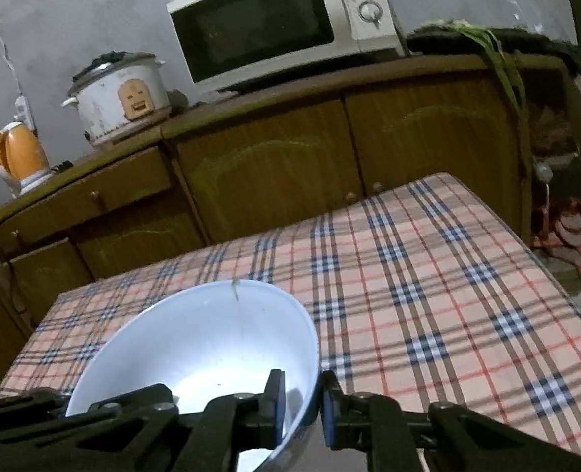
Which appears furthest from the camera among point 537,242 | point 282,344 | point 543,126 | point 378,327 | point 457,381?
point 537,242

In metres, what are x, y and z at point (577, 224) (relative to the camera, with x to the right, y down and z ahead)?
(0.852, -0.072, 0.864)

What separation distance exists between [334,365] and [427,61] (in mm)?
591

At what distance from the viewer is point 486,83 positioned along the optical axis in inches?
24.82

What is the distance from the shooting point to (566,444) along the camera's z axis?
19.7 centimetres

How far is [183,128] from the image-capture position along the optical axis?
2.388ft

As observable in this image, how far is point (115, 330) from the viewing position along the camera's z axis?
1.782 feet

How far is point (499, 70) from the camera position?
57.4cm

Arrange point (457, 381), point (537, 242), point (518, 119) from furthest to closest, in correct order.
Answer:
point (537, 242), point (518, 119), point (457, 381)

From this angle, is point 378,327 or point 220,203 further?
point 220,203

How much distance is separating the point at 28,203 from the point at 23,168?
0.176 m

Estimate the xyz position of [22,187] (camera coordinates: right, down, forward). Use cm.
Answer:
(-82.4, -18.5, 92.0)

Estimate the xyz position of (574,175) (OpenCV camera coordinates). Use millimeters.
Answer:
(830, -217, 847)

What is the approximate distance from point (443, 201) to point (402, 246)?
150 millimetres

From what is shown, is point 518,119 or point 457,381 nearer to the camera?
point 457,381

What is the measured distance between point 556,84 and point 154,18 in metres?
1.329

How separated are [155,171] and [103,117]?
294 mm

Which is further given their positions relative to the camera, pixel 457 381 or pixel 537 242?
pixel 537 242

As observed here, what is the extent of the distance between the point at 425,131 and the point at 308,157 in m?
0.244

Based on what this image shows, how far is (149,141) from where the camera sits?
2.443 feet

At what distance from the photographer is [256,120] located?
71.8 centimetres

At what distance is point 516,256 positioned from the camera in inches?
16.46

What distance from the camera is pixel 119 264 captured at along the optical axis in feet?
2.962
